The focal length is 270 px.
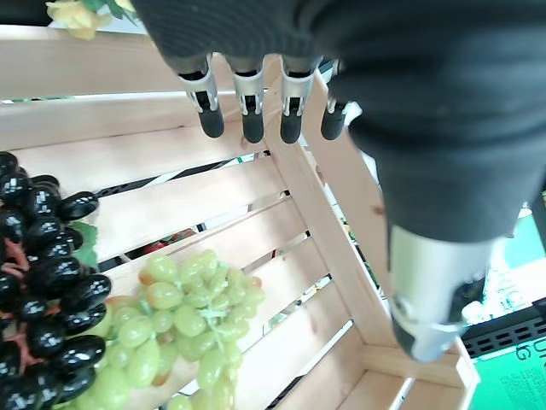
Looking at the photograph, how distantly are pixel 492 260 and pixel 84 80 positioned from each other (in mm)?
261

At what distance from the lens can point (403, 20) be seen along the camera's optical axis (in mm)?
44

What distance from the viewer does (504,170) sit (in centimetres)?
5.5

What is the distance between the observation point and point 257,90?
157 mm

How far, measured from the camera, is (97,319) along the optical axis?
6.22 inches

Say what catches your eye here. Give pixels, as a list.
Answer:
- green grapes [184, 325]
- wooden crate [170, 205]
- glossy black grapes [60, 274]

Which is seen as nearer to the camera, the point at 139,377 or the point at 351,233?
the point at 139,377

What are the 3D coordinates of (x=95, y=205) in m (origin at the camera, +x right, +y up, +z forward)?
(-0.134, 0.011, 0.195)

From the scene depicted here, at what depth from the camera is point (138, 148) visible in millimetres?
259

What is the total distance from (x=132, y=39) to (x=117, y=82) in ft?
0.127

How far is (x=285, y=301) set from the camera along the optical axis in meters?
0.293

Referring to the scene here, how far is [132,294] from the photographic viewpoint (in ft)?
0.678

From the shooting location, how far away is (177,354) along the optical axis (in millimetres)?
201

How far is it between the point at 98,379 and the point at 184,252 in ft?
0.363

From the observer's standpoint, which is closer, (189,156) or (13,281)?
(13,281)

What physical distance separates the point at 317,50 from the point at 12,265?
0.188 meters

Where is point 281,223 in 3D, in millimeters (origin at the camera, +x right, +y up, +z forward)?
(4, -3, 326)
